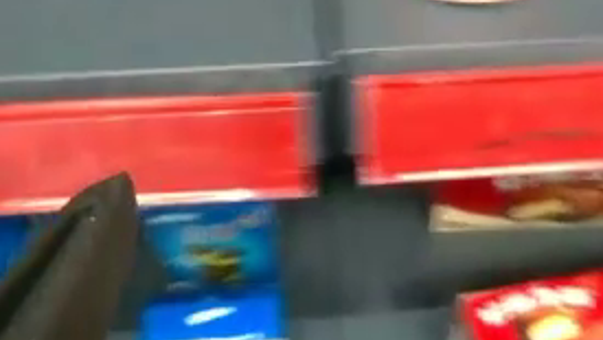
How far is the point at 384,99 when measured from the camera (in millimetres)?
240

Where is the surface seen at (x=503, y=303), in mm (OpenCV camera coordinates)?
(143, 94, 490)

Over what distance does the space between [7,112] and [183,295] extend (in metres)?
0.274

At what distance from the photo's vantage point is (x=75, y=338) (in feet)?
0.325

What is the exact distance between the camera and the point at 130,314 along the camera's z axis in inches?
24.12

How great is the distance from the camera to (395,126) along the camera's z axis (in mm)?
244

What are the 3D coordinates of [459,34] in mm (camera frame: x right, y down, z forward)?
(54, -46, 244)

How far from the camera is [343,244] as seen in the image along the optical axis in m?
0.640

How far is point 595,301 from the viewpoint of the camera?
48.3 centimetres

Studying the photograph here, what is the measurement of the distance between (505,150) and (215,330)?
11.27 inches

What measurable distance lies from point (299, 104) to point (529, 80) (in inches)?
3.03

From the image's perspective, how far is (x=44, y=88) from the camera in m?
0.250

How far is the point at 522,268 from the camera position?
61.2cm

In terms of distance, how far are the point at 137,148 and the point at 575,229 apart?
490 mm

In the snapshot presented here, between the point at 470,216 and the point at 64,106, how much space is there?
44.8cm

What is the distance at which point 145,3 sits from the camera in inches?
10.49

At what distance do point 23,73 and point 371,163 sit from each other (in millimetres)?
121

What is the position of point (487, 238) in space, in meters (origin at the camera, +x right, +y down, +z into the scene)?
(0.169, 0.061, 0.633)
